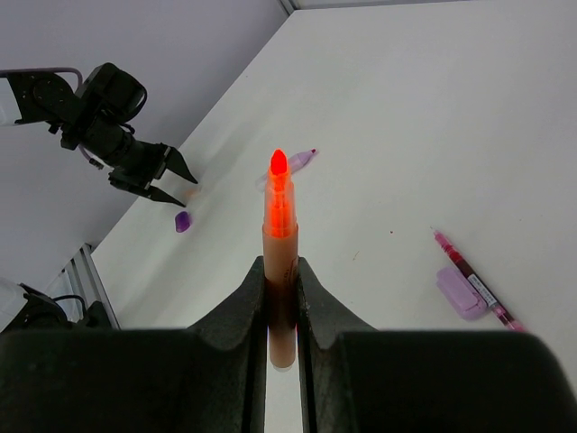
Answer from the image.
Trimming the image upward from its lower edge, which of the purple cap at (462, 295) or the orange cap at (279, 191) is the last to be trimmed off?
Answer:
The orange cap
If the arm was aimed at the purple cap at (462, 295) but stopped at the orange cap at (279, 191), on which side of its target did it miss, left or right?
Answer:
Left
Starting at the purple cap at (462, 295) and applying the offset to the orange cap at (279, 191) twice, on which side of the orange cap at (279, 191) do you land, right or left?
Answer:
Left
